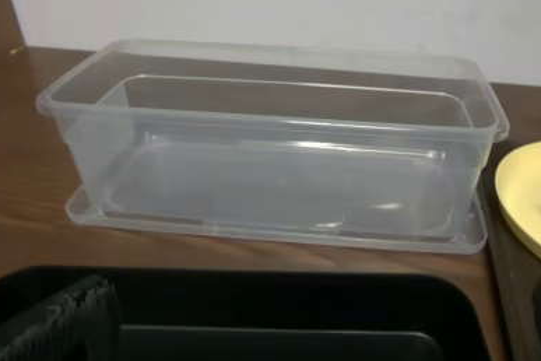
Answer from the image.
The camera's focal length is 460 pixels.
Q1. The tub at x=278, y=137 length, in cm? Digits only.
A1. 29.0

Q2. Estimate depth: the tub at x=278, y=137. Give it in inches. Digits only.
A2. 12.2

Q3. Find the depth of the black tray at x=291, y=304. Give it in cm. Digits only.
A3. 26.7

